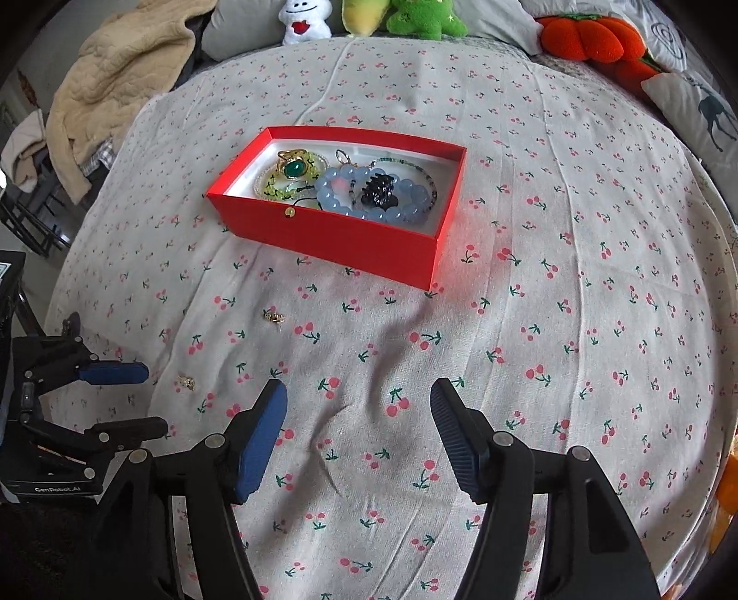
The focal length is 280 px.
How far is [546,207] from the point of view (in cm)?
19.8

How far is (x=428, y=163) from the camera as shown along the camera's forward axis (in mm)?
183

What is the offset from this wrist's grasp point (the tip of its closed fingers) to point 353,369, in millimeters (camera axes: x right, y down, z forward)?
(-6, -1, 46)

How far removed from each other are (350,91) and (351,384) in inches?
14.39

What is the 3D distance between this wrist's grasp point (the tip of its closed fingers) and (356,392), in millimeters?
41

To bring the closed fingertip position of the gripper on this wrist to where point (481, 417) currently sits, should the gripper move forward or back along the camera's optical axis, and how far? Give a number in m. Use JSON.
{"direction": "back", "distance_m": 0.045}

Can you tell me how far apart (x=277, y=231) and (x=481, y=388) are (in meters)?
0.176

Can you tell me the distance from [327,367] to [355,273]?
0.069 meters

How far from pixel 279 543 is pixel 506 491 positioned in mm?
142

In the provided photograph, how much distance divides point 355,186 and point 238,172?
0.107 metres

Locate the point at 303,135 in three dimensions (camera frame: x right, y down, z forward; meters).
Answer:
(-0.051, -0.155, 0.212)

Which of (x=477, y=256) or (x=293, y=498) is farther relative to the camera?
(x=477, y=256)

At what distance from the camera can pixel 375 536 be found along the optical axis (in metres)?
0.123

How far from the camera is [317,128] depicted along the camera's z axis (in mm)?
200

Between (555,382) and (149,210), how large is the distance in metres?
0.446

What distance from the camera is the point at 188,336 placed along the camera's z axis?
198 mm

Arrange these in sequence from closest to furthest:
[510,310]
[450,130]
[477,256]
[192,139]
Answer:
[510,310] → [477,256] → [450,130] → [192,139]

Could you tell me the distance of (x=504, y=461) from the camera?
0.208 feet

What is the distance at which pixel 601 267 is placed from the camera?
0.169 meters

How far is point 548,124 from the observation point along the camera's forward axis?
24.0cm

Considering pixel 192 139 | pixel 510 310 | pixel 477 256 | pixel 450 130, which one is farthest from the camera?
pixel 192 139

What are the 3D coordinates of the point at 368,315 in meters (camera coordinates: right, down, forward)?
(0.005, 0.002, 0.187)

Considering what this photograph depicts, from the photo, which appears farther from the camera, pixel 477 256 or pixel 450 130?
pixel 450 130

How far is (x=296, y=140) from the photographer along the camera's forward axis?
217 millimetres

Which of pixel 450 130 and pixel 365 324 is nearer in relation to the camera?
pixel 365 324

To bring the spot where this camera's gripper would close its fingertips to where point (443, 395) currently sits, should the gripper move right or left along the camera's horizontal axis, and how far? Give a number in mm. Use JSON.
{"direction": "right", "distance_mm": 30}

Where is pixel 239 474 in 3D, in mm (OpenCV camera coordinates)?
(-33, 45, 64)
